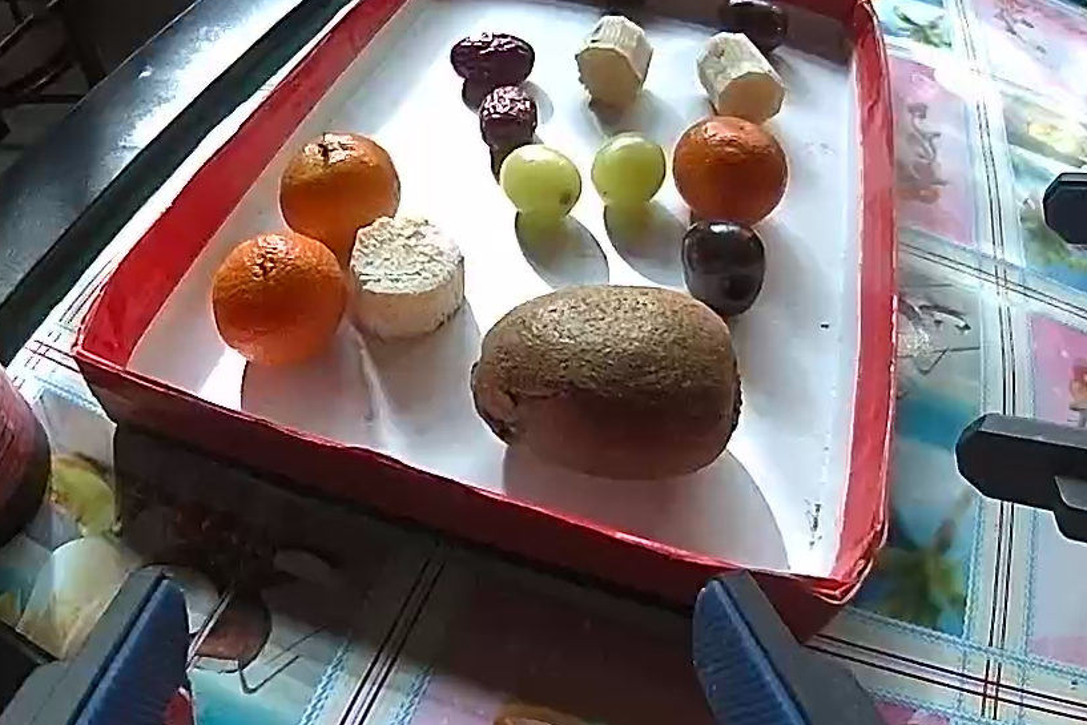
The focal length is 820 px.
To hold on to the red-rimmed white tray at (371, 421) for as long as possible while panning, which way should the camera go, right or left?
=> left
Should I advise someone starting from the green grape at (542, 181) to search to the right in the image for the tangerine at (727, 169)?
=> yes
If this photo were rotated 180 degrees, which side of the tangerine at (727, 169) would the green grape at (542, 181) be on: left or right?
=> right
